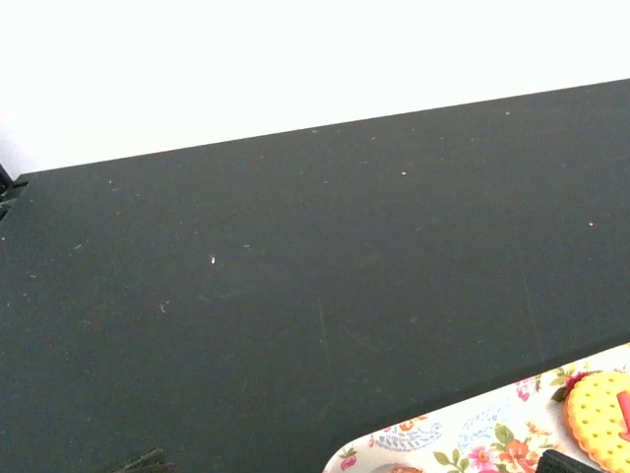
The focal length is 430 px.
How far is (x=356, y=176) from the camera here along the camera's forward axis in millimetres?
375

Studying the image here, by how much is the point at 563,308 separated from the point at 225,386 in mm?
195

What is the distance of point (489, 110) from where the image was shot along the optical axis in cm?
44.3

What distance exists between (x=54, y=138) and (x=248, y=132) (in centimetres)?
19.8

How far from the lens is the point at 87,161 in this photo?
486 millimetres

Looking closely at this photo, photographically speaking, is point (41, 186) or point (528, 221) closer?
point (528, 221)

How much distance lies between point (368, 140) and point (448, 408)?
0.962 feet

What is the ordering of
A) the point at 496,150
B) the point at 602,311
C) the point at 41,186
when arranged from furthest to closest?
1. the point at 41,186
2. the point at 496,150
3. the point at 602,311

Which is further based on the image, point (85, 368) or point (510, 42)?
point (510, 42)

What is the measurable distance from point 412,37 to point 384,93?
0.063 metres

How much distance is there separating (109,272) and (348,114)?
29.6cm

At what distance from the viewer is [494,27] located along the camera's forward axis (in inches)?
17.23

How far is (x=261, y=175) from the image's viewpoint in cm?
39.8

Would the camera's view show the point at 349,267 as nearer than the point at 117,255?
Yes

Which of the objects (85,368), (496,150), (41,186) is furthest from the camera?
(41,186)

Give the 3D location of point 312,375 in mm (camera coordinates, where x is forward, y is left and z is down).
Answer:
(229, 1, 74)

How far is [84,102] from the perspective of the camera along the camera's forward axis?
448 millimetres

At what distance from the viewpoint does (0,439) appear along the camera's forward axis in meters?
0.228

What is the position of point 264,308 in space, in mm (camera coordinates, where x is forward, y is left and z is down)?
(270, 31, 45)

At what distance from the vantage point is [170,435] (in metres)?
0.215

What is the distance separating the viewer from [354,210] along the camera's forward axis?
337mm

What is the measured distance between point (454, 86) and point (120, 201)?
366 mm

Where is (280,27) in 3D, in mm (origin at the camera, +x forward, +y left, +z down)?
(420, 33, -203)
